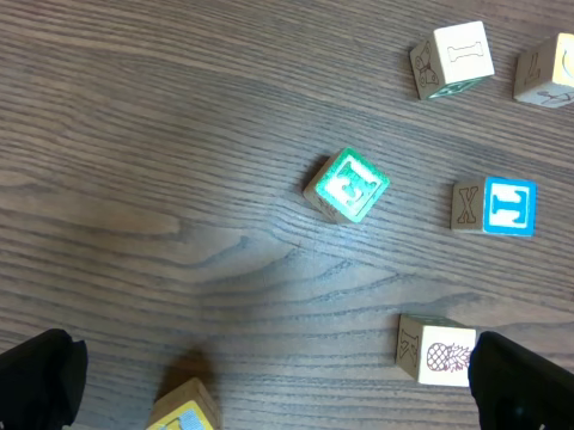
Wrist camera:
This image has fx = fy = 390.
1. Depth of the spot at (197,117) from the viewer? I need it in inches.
8.8 in.
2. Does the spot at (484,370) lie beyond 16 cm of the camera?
Nope.
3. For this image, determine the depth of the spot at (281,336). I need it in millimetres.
225 mm.
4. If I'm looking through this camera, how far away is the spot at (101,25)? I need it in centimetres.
21.7 cm.
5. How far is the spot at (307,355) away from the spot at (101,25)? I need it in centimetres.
22.6 cm.
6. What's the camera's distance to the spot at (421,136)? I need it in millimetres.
246 mm.
